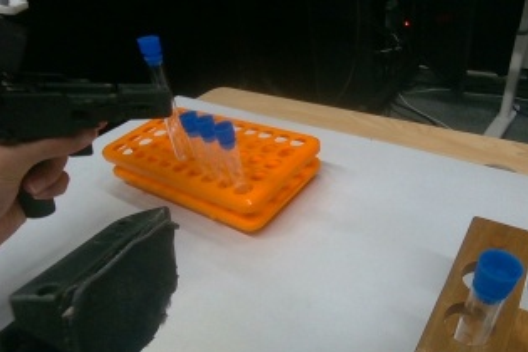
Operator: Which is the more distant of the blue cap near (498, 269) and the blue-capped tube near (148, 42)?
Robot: The blue-capped tube is further.
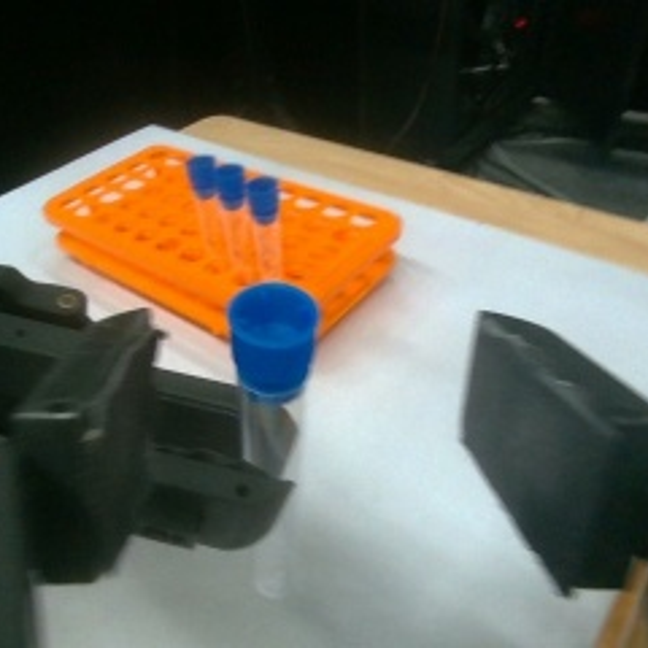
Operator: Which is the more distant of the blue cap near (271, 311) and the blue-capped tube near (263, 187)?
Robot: The blue-capped tube is further.
